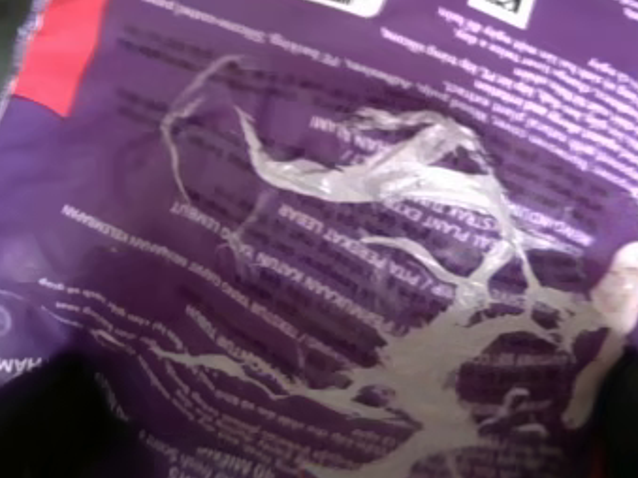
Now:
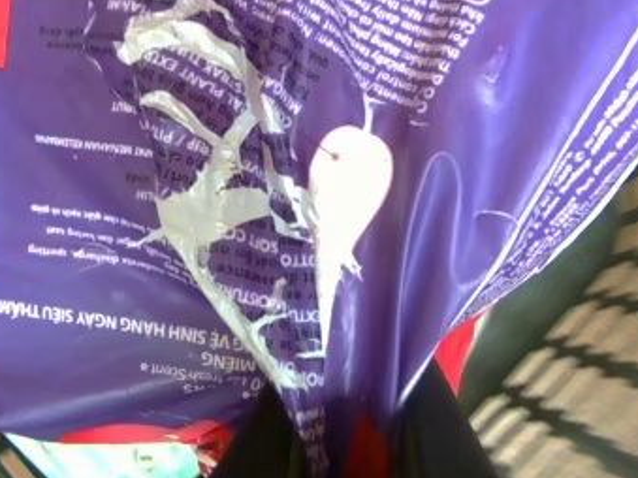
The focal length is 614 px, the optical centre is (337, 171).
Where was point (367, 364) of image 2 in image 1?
moved
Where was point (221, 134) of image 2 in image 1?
moved
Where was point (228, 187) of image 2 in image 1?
moved
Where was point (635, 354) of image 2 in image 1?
out of view
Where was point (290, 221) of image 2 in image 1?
moved
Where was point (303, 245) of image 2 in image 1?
moved
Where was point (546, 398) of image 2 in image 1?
out of view
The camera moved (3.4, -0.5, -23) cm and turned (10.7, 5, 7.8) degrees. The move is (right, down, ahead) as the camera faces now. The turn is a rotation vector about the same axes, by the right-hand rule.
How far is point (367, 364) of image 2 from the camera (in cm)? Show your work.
Match in image 1: it moved, so can't triangulate
Depth ≈ 7.1 cm
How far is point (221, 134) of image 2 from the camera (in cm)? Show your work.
Match in image 1: it moved, so can't triangulate
Depth ≈ 7.9 cm
